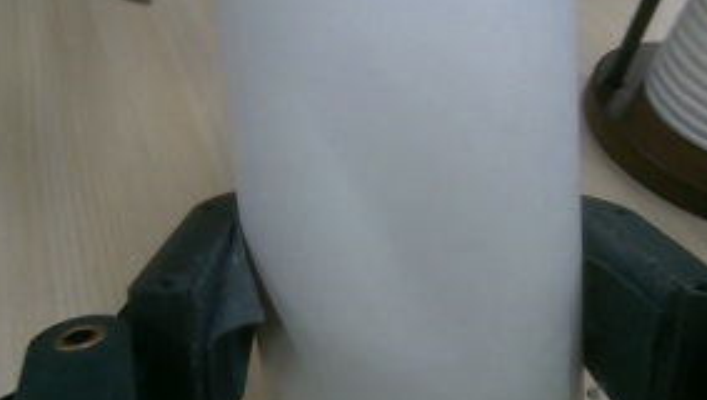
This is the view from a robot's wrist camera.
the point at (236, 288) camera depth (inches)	3
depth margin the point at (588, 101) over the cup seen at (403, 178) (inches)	6
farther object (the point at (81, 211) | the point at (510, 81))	point at (81, 211)
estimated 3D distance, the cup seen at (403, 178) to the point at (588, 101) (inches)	7
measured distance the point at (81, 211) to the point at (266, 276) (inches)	5
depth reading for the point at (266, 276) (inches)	3
